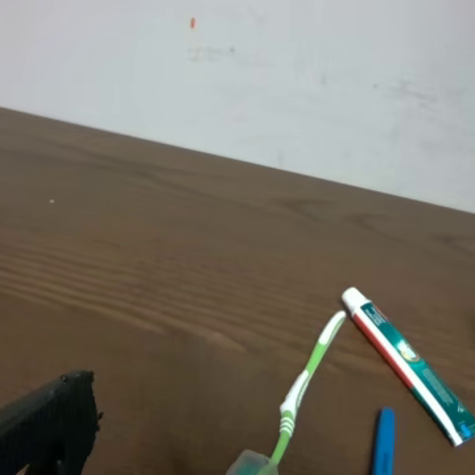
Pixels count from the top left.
Tool tip up/down in camera frame to the toothpaste tube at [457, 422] = down
required vertical end effector shift to the toothbrush, wrist frame = down 0.148 meters
the toothpaste tube lateral offset from jaws = right 0.113 meters
tool tip to the toothpaste tube along axis = 0.135 meters
